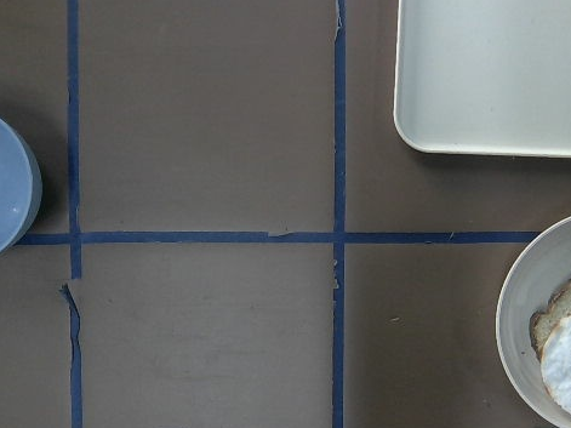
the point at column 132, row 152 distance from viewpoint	52 cm
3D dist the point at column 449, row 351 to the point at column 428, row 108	22 cm
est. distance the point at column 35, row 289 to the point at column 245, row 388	21 cm
